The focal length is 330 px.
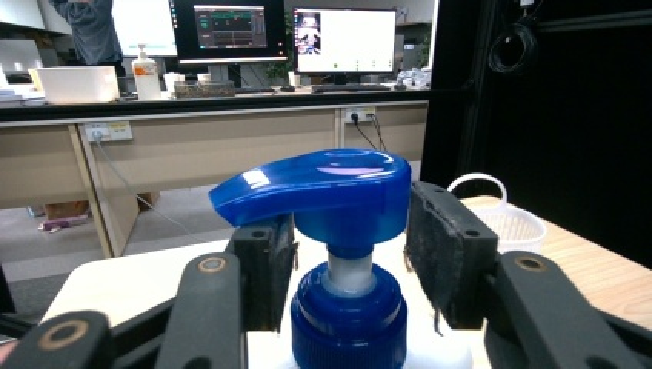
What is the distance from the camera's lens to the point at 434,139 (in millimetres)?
1540

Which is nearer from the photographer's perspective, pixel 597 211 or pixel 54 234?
pixel 597 211

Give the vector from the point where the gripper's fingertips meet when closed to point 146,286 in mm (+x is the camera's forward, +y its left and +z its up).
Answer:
(340, 255, -132)

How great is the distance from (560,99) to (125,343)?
4.672 ft

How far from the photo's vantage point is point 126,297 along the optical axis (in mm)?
433

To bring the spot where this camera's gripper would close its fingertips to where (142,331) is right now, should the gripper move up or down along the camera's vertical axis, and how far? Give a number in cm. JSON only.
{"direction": "down", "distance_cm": 2.0}

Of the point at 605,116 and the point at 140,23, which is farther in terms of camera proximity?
the point at 140,23

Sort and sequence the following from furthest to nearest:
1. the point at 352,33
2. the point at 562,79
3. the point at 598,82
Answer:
the point at 352,33 > the point at 562,79 > the point at 598,82

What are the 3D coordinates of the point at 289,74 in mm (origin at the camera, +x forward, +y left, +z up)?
(2065, 225, 683)

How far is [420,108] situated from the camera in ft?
6.262

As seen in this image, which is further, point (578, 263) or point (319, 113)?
point (319, 113)

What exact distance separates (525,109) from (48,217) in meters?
2.610

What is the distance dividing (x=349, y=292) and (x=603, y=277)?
22.12 inches

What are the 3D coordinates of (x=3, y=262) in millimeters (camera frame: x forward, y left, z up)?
(1704, 1654, -397)

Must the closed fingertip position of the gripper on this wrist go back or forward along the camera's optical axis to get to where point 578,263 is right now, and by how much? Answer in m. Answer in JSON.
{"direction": "forward", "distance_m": 0.390}

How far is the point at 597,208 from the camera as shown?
1.100 meters

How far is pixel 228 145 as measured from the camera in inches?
66.05

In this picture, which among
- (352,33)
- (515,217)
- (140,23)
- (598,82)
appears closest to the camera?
(515,217)

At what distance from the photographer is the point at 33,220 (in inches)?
83.97

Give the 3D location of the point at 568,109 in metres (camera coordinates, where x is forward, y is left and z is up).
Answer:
(1.138, -0.832, 0.258)

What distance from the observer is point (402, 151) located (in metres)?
1.977

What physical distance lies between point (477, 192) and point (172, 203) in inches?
75.70

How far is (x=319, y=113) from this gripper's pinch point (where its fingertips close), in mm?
1694

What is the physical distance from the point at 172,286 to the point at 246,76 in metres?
1.859

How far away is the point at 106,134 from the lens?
56.76 inches

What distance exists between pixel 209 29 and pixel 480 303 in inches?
82.81

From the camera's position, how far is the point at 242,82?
6.877ft
